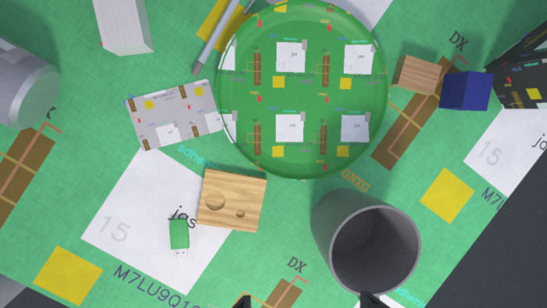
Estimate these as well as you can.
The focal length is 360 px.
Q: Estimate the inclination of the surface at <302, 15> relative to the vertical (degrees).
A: 66
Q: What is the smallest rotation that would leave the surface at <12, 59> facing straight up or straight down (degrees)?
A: 48
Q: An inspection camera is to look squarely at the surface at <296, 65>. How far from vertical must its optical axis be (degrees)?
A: 0
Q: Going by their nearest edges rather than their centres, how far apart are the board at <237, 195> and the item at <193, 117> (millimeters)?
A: 33
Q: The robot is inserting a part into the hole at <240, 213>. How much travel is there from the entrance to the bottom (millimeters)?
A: 4
